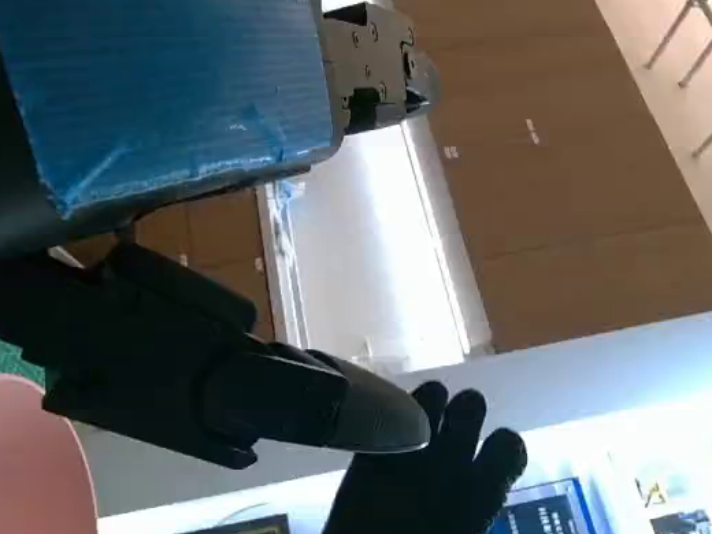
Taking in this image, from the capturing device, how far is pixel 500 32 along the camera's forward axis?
2214 mm

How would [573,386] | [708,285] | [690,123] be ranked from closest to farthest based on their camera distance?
[573,386] < [708,285] < [690,123]

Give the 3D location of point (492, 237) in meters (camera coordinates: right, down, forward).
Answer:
(0.464, -0.100, 1.841)

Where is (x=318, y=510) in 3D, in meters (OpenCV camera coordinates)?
(-0.076, 0.489, 1.063)

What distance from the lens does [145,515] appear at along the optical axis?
91.0cm

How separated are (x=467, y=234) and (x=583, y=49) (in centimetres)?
96.0

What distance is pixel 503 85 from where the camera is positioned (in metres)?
2.102

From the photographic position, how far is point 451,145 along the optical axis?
2008 millimetres

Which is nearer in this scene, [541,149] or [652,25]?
[541,149]

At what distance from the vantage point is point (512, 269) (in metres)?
1.785

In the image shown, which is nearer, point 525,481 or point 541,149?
point 525,481

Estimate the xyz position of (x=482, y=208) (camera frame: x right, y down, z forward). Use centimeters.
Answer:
(44.2, -20.3, 188.9)

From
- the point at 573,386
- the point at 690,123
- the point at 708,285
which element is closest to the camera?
the point at 573,386

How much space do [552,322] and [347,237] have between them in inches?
33.38

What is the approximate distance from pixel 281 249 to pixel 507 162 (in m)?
0.883

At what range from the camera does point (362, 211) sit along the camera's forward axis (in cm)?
219.2

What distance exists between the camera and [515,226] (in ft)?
6.063

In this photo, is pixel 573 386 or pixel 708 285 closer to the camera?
pixel 573 386

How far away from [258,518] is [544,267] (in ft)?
3.976

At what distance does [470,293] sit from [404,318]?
0.263 m

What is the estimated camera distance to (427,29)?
7.368 feet

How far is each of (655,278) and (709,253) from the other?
0.209 meters

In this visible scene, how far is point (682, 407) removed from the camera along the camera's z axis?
0.967 meters
